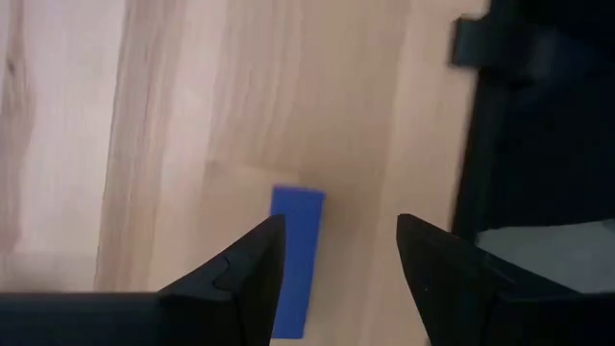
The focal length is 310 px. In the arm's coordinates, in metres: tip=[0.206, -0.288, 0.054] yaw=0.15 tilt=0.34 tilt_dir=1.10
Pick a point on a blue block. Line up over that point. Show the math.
Blue block: at (295, 201)
Spot straight below the gripper: (307, 204)
Gap right in the image ~ -0.009 m
Gap up in the image ~ 0.005 m
Image right, in the arm's axes = (cos(yaw), sin(yaw)) = (cos(0.15), sin(0.15)) = (0.989, 0.149)
Image up, in the arm's axes = (-sin(yaw), cos(yaw)) = (-0.149, 0.989)
Move = gap right * image right + gap up * image up = -0.009 * (0.989, 0.149) + 0.005 * (-0.149, 0.989) = (-0.010, 0.004) m
New position = tip + move = (0.206, -0.288) + (-0.010, 0.004) = (0.196, -0.284) m
Length of the move = sqrt((-0.010)**2 + 0.004**2) = 0.011 m
Lined up before moving (within 0.02 m)? 0.011 < 0.02, so yes
